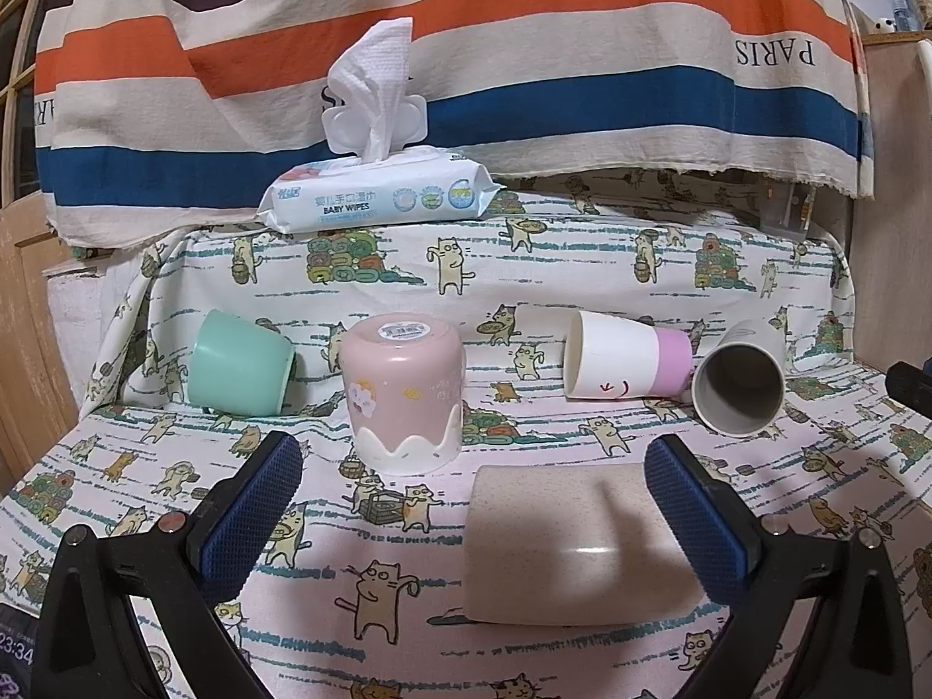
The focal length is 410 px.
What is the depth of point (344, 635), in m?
0.138
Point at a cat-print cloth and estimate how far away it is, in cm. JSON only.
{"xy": [349, 623], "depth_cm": 14.6}
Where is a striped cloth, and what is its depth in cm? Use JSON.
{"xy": [651, 19], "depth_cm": 30.9}
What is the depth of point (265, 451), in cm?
9.3
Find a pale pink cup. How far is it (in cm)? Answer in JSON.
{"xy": [400, 363], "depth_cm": 24.0}
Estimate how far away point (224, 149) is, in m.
0.339
